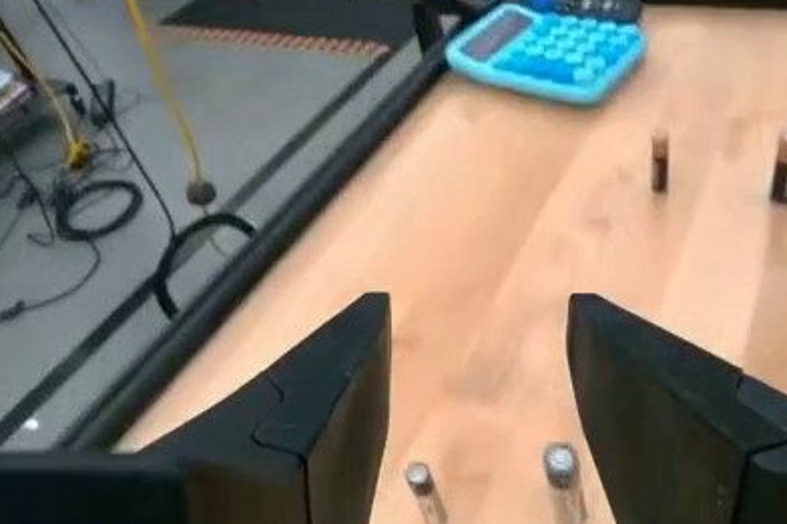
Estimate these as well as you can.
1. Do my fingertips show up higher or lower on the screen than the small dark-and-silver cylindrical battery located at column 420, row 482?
higher
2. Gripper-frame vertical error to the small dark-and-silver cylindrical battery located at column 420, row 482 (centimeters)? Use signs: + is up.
-14.8
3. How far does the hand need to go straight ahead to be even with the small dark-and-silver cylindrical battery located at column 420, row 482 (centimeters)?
12.4
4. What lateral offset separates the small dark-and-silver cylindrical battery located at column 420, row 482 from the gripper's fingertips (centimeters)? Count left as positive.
1.4
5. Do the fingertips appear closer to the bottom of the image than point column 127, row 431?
no
